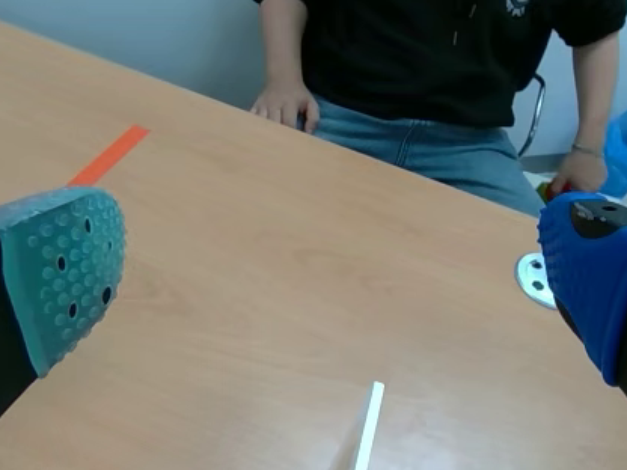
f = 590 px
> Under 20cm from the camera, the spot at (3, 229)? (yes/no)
yes
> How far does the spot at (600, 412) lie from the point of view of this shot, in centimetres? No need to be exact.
49cm
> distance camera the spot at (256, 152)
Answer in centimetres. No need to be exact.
66cm
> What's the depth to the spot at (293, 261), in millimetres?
556mm
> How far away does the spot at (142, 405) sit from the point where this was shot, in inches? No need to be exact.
17in
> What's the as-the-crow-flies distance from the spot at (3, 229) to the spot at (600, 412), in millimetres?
518mm
